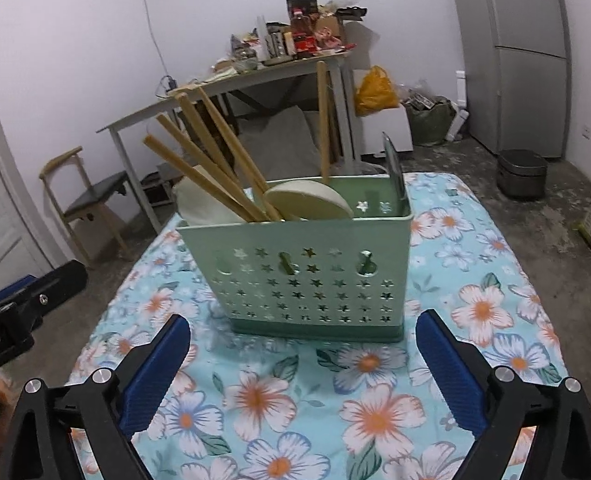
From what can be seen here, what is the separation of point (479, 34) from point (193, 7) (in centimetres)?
220.4

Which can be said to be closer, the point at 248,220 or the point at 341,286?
the point at 248,220

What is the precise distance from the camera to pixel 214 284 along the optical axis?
259 mm

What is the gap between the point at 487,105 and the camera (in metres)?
1.41

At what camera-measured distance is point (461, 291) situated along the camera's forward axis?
255mm

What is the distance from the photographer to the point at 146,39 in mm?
1827

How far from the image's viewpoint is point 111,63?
60.17 inches

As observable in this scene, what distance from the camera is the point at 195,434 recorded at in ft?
0.65

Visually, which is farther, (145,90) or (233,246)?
(145,90)

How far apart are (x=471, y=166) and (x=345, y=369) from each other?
1.71 meters

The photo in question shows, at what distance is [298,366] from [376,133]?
166.8 centimetres

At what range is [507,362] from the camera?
0.18 meters

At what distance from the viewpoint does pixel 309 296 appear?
0.777 feet

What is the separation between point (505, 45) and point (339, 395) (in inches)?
74.04

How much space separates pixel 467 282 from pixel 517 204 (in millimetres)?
1268

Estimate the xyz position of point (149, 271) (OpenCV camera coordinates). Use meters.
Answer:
(-0.231, 0.050, 0.407)

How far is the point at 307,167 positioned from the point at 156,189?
110.3 cm

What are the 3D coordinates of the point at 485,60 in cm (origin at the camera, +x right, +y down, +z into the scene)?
(119.2, -113.2, 122.4)

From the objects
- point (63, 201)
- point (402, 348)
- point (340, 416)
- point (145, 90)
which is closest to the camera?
point (340, 416)

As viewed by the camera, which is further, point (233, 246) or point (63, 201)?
point (63, 201)

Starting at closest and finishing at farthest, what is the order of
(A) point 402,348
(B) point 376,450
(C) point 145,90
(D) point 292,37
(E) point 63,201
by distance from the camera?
(B) point 376,450 → (A) point 402,348 → (D) point 292,37 → (E) point 63,201 → (C) point 145,90

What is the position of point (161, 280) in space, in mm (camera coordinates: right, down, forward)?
(-192, 58, 375)

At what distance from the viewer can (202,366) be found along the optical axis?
24.7cm
